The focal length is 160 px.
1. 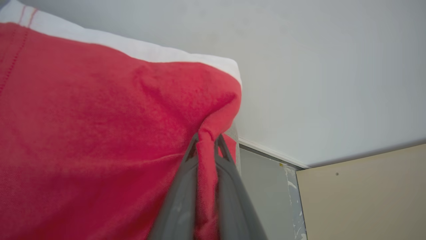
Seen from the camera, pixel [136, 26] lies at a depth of 316 millimeters.
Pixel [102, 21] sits 309 millimeters from the camera.
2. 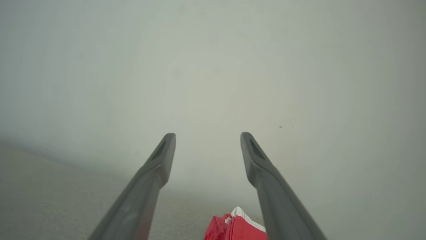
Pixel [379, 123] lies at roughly 453 millimeters from the camera.
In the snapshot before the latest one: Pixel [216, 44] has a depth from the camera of 332 millimeters.
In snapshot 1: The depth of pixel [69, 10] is 290 millimeters.
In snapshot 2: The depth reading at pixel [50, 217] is 263 millimeters.
